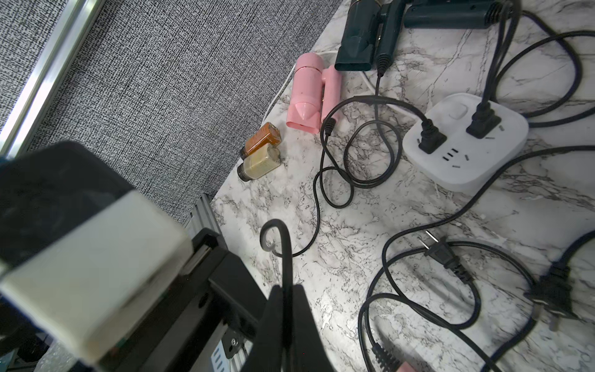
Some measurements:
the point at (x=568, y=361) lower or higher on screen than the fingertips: Lower.
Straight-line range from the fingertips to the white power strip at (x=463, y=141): 273 millimeters.
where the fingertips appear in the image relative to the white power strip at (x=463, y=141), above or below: Below.
